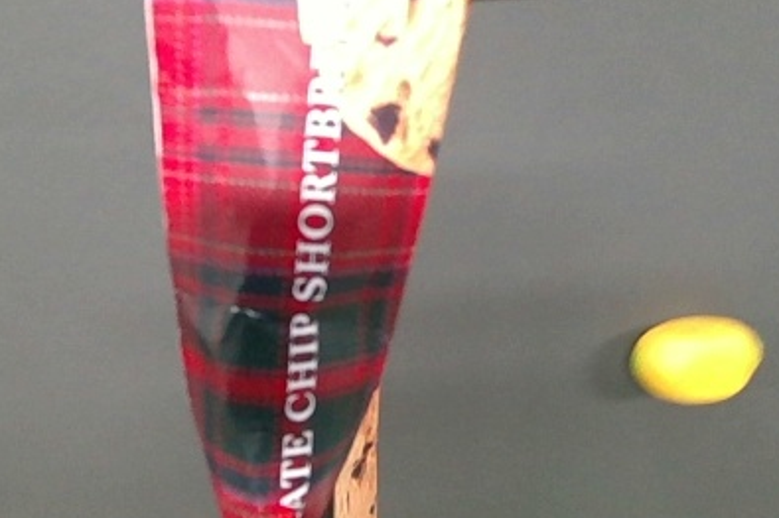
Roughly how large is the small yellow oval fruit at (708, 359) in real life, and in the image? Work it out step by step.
True size ~ 8.3 cm
Edge pixels: (630, 359), (760, 359)
Size in pixels = 760 - 630 = 130 px
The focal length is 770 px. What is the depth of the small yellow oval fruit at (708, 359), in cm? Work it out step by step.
Depth = focal length * true size / size in pixels = 770 * 8.3 / 130 = 49.2 cm
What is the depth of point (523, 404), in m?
0.557
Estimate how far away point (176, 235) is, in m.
0.096
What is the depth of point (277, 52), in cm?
8.5
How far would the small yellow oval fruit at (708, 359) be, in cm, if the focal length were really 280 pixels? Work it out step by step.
Depth = focal length * true size / size in pixels = 280 * 8.3 / 130 = 17.9 cm
